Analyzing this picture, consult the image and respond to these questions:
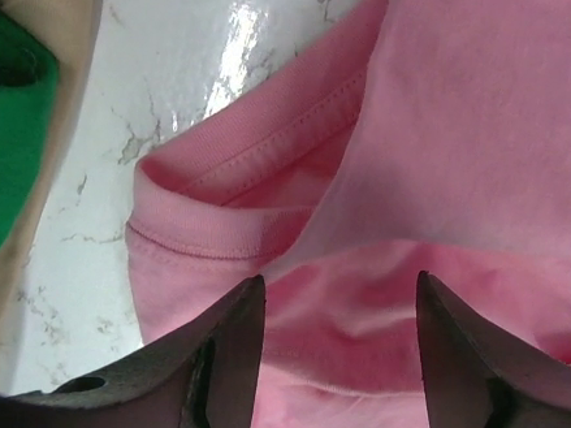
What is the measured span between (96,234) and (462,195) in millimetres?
120

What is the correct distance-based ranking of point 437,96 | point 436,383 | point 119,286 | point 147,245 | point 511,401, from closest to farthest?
point 511,401 → point 436,383 → point 437,96 → point 147,245 → point 119,286

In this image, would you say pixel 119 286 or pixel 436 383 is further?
pixel 119 286

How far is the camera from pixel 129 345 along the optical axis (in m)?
0.196

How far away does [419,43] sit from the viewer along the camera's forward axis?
0.134 meters

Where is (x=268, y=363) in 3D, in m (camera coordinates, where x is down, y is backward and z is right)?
(0.049, -0.168, -0.005)

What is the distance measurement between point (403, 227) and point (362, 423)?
0.078 m

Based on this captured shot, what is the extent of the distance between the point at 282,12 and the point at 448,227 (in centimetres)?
7.6

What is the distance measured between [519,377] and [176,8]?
0.426ft

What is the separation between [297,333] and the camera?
16.7cm

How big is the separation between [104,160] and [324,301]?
8.2cm

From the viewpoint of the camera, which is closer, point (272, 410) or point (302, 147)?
point (302, 147)

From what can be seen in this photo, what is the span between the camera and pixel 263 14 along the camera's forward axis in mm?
147

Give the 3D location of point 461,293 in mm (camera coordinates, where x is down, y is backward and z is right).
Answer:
(26, -162, 58)

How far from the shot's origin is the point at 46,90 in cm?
14.4

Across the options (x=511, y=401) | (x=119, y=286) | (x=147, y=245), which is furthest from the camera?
(x=119, y=286)

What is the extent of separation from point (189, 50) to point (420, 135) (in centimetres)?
7.1

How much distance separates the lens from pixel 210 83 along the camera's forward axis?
0.511 feet

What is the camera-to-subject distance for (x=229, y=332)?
10.5 cm

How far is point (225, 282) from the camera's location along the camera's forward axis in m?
0.155

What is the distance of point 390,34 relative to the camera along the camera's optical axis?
135 mm

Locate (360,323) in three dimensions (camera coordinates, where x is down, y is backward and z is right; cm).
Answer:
(3.5, -16.3, 2.5)

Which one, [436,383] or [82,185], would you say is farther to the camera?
[82,185]
